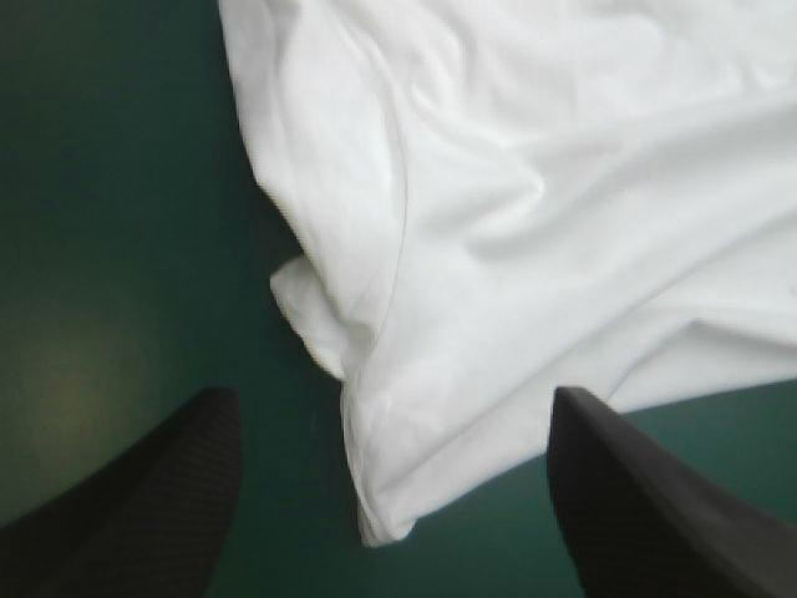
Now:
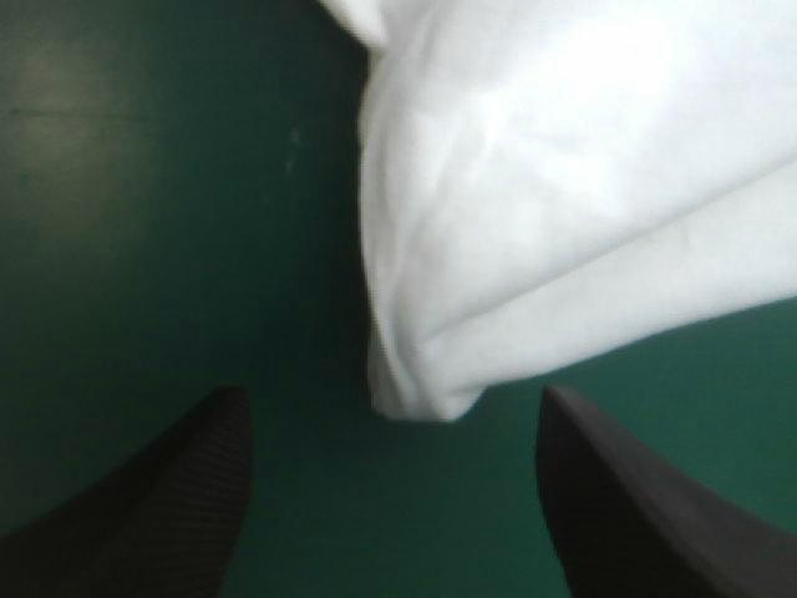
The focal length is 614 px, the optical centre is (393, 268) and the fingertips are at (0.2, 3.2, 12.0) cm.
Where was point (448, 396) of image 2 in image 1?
[396, 527]
